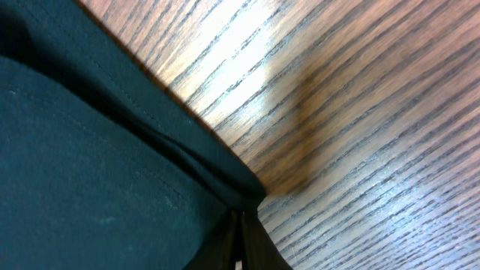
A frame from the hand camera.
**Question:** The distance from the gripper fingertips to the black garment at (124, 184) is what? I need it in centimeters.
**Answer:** 6 centimeters

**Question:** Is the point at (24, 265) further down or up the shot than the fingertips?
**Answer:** down

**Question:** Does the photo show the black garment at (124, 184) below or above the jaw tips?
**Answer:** above

